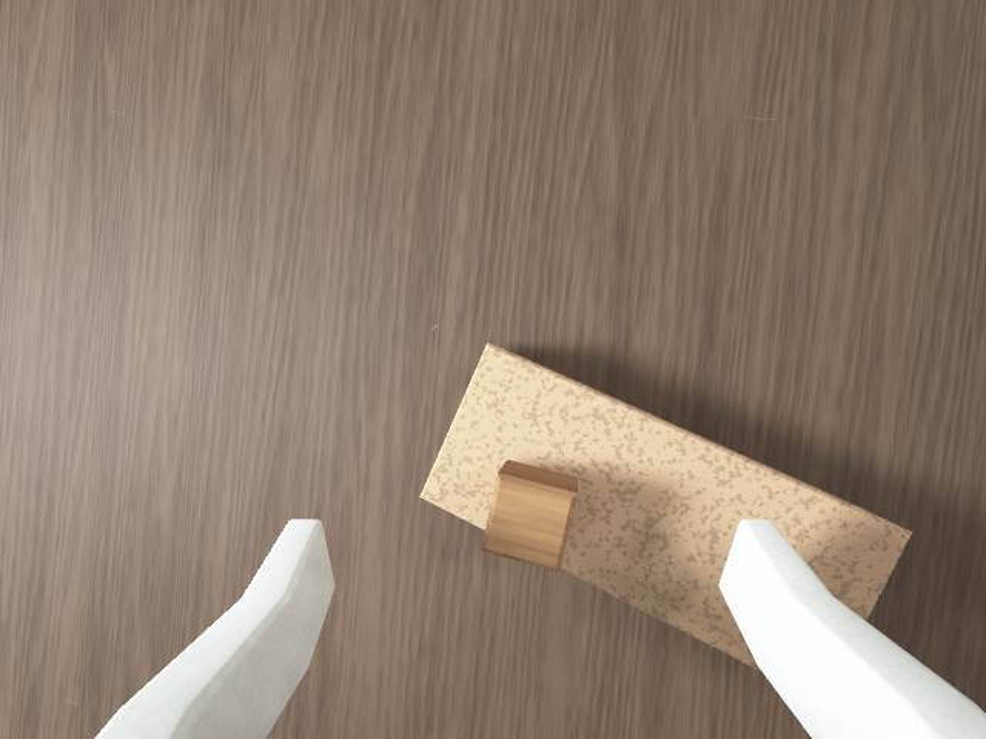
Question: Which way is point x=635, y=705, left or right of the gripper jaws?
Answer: Right

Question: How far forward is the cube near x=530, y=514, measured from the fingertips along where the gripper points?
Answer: About 0.3 inches

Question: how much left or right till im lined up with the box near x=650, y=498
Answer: Right: 1.3 inches

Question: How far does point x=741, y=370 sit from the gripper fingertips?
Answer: About 3.4 inches

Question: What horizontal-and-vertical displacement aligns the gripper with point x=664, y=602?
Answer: Right: 1.5 inches, down: 1.0 inches

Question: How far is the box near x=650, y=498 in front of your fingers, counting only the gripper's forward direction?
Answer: About 0.8 inches

